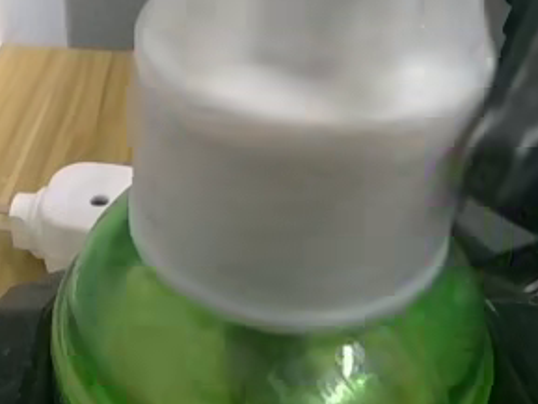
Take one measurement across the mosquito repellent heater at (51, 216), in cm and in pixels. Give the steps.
True size ~ 5.7 cm
Opposite edges: (27, 250), (92, 162)
Apparent size = sqrt((92 - 27)**2 + (250 - 162)**2) = 109 px
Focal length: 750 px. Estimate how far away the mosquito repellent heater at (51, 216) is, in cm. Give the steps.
Distance = focal length * true size / apparent size = 750 * 5.7 / 109 = 39.2 cm
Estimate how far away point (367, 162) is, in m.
0.05
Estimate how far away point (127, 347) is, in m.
0.06
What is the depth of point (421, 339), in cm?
6.1
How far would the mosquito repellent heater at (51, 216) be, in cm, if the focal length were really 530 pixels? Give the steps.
Distance = focal length * true size / apparent size = 530 * 5.7 / 109 = 27.7 cm
